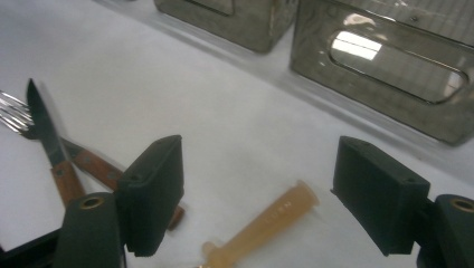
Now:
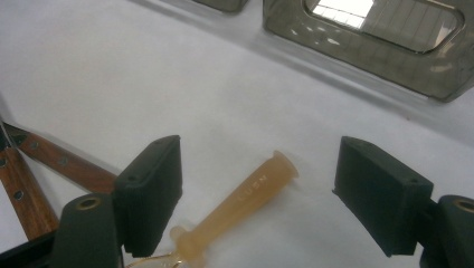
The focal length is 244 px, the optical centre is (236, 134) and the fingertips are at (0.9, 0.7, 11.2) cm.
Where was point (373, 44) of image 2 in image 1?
[389, 91]
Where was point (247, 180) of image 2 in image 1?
[274, 205]
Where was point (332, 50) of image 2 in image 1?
[351, 92]
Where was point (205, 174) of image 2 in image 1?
[234, 196]
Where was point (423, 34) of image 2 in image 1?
[432, 87]
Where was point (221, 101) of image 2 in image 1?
[250, 131]
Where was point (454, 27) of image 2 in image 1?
[460, 85]
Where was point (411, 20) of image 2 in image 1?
[422, 74]
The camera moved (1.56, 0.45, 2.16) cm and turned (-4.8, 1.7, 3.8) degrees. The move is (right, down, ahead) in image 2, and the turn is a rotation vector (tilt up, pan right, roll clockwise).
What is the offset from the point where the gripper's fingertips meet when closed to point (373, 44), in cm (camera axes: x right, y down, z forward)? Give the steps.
In image 1: (389, 91)
Lens distortion: small
With the camera's turn undone = (389, 91) rotated by (4.8, -1.7, -3.8) degrees = (378, 61)
Parallax in y = 61 - 44 = 17 px
Pixels from centre = 61 - 134 = -73 px
Depth = (focal length · move down - pixels from centre · move ahead) / parallax = (244 · 0.45 - (-73) · 2.16) / 17 = (109.8 - (-157.68)) / 17 = 267.48 / 17 = 15.7 cm
Right of the camera = (x - centre x) · depth / focal length = (373 - 236) · 15.7 / 244 = 8.8 cm
Down from the camera = (y - centre y) · depth / focal length = (44 - 134) · 15.7 / 244 = -5.8 cm
Offset = (right, down, depth) - fingertips = (8.8, -5.8, 15.7) - (0.9, 0.7, 11.2) = (7.9, -6.5, 4.5) cm
Would closing now pinch that exact spot? no
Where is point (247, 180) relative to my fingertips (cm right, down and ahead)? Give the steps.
In image 1: (274, 205)
Lens distortion: small
With the camera's turn undone = (274, 205) rotated by (4.8, -1.7, -3.8) degrees = (270, 181)
Parallax in x = 270 - 247 = 23 px
Pixels from centre = 270 - 236 = 34 px
Depth = (focal length · move right - pixels from centre · move ahead) / parallax = (244 · 1.56 - 34 · 2.16) / 23 = (380.64 - 73.44) / 23 = 307.2 / 23 = 13.4 cm
Right of the camera = (x - centre x) · depth / focal length = (247 - 236) · 13.4 / 244 = 0.6 cm
Down from the camera = (y - centre y) · depth / focal length = (180 - 134) · 13.4 / 244 = 2.5 cm
Offset = (right, down, depth) - fingertips = (0.6, 2.5, 13.4) - (0.9, 0.7, 11.2) = (-0.3, 1.8, 2.2) cm
Would closing now pinch that exact spot? no
